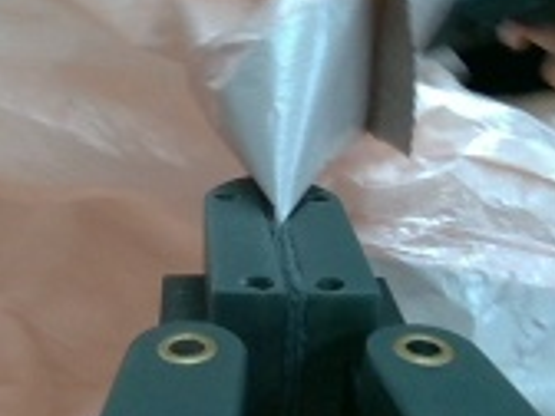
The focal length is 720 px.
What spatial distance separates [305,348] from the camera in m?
0.084

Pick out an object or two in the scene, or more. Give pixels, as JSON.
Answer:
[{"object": "pink film", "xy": [295, 123]}]

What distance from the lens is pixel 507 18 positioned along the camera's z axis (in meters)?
0.239

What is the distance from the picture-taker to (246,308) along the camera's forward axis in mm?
83

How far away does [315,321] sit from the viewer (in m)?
0.084
